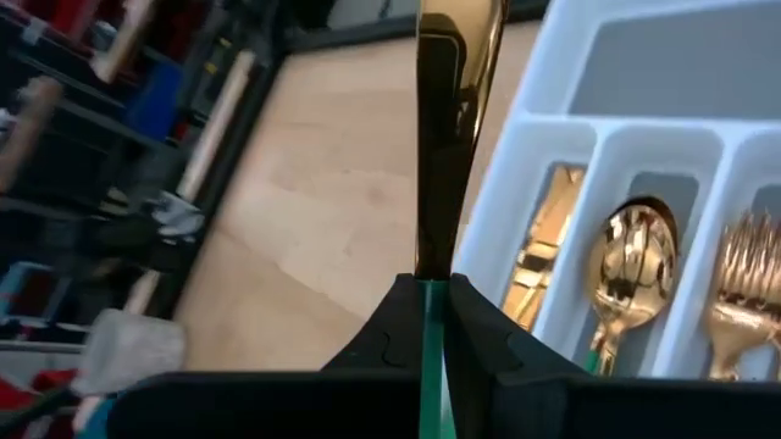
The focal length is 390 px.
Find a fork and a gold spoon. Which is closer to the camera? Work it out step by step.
Fork: pixel (743, 287), depth: about 18.3 cm
Gold spoon: pixel (633, 261), depth: about 20.6 cm
Compare the depths: 18.3 < 20.6
Answer: fork
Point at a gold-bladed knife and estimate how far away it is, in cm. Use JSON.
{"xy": [454, 111], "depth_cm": 8.6}
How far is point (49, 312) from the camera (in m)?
2.08
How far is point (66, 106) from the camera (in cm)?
202.6
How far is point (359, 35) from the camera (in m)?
0.50
